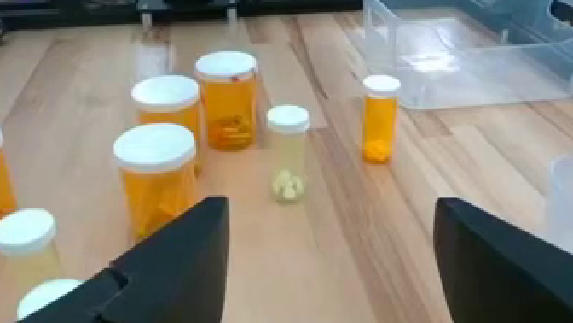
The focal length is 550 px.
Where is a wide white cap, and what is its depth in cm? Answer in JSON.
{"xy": [166, 93], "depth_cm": 37.2}
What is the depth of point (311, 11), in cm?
75.5
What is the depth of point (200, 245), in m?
0.082
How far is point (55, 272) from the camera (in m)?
0.274
